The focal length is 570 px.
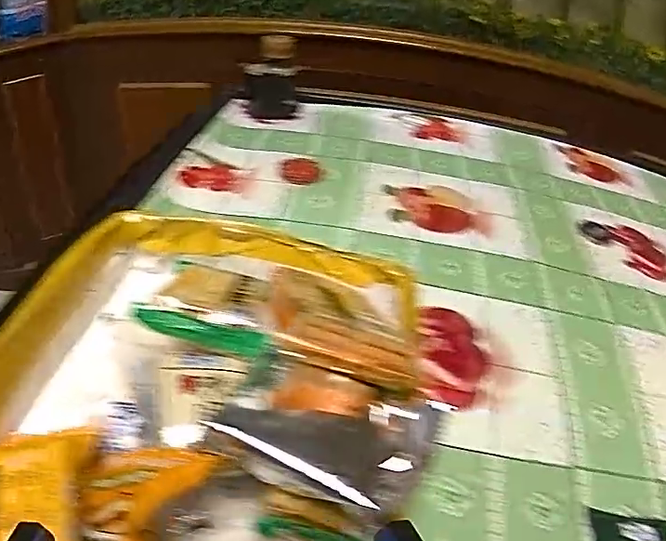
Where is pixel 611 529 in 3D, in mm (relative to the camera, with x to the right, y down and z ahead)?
(145, 116, 239)

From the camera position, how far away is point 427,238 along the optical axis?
44.0cm

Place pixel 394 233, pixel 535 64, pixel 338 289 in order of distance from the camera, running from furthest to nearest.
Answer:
pixel 535 64
pixel 394 233
pixel 338 289

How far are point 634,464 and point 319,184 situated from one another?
33.5 cm

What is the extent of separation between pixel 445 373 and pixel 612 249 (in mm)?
259

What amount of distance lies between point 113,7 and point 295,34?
0.460m

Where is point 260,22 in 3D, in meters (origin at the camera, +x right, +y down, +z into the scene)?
(-0.138, -0.573, 1.226)

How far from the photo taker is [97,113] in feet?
4.466

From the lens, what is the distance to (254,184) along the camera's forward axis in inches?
19.20

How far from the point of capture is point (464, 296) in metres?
0.383

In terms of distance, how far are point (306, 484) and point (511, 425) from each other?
0.149 m

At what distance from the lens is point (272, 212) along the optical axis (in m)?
0.450

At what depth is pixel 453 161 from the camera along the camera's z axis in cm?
57.9

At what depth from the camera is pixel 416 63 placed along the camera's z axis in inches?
49.09

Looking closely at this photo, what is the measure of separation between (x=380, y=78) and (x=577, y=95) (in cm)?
47.0

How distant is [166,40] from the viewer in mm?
1248

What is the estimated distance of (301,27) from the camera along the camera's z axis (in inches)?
48.01

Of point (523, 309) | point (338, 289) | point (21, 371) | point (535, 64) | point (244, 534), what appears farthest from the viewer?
point (535, 64)

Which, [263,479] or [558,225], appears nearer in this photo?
[263,479]

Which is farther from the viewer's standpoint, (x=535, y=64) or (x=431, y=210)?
(x=535, y=64)

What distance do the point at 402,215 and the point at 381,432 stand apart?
0.908 feet

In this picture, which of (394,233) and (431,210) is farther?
(431,210)

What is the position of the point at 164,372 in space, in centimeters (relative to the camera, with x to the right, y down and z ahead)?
(-7.2, 4.3, 23.5)
